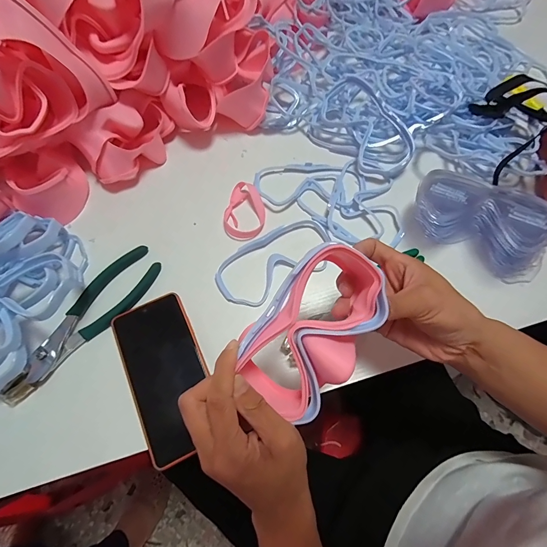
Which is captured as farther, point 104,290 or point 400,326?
point 104,290

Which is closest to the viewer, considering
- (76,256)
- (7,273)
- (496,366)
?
(496,366)

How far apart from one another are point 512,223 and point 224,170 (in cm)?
35.3

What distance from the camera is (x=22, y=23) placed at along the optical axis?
325 mm

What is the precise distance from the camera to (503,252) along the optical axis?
37.0cm

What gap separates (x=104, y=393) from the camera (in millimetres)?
373

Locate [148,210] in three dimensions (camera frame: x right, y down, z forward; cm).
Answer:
(-16.6, -8.4, 42.9)

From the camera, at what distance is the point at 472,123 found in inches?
17.57

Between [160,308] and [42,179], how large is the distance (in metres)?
0.264

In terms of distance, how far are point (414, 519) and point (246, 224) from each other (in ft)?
1.254

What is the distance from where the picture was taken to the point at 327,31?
547 millimetres

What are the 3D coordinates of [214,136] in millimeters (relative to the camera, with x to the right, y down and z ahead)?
(-88, -205, 484)

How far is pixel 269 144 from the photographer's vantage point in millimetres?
477

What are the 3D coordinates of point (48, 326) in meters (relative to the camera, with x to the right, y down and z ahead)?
(-0.257, 0.061, 0.369)

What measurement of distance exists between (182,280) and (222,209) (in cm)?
11.1

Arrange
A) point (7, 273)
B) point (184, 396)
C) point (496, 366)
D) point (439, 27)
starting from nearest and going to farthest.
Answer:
point (184, 396) < point (496, 366) < point (7, 273) < point (439, 27)

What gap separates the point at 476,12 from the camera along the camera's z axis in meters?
0.598

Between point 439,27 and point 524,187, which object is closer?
point 524,187

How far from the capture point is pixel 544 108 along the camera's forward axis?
0.477 meters

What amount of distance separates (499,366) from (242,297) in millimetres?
253

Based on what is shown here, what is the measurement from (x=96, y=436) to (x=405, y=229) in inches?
16.67

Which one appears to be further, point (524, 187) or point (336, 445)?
point (336, 445)

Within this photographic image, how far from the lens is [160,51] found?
40.6cm
